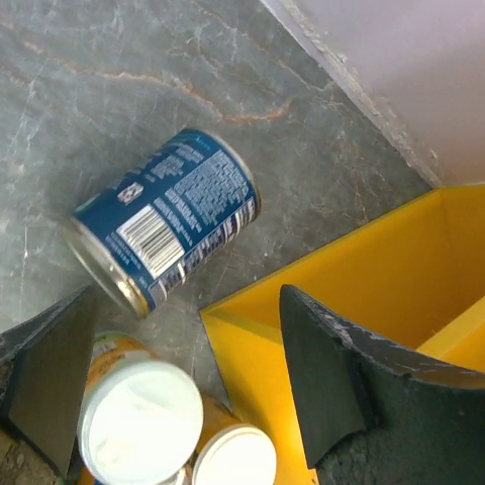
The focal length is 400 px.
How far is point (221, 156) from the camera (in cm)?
25.1
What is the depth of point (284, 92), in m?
0.37
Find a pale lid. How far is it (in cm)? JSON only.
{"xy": [239, 457], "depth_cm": 27.1}
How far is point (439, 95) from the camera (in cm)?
36.3
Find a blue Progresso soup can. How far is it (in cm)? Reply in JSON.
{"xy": [140, 236], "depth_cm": 22.8}
